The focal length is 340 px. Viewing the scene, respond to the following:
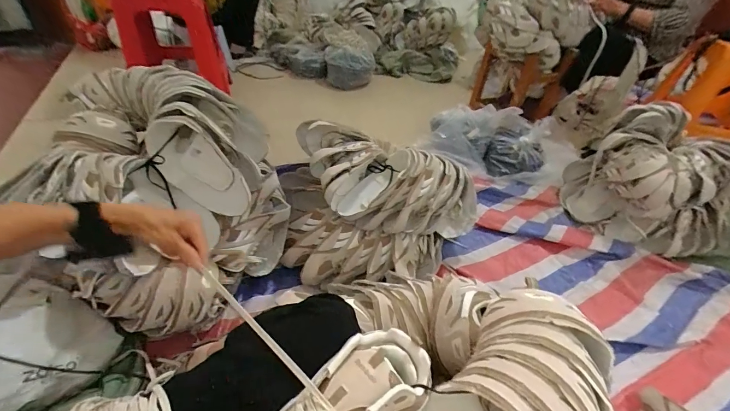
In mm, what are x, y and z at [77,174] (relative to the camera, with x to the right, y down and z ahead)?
(-539, -59, 641)

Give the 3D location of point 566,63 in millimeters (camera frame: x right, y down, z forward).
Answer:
(827, -585, 1404)

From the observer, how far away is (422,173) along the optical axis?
0.829 meters

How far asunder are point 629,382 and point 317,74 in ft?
5.799

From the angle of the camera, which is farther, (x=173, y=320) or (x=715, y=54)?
(x=715, y=54)

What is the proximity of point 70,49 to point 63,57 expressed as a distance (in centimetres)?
6.0

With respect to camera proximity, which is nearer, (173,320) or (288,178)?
(173,320)

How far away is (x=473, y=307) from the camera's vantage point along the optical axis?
0.515m

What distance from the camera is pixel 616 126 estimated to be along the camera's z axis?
3.415 ft

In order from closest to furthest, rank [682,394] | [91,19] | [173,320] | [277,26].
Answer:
[173,320]
[682,394]
[91,19]
[277,26]

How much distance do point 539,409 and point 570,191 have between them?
1031mm

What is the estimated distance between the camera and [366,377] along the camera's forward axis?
37.5cm

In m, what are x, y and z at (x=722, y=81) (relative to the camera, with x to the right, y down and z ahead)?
(1.416, -0.492, 1.353)

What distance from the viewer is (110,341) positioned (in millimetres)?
667

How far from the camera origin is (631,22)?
1322 millimetres

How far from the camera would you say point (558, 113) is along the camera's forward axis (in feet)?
5.871

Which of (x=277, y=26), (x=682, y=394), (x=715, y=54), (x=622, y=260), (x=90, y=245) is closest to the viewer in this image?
(x=90, y=245)

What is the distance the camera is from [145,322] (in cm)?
65.9

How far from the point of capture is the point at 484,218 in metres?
1.076

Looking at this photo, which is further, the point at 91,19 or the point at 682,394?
the point at 91,19

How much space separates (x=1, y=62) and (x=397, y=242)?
2228 mm

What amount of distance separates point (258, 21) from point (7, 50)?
122.5cm

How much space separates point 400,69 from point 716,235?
1.515m
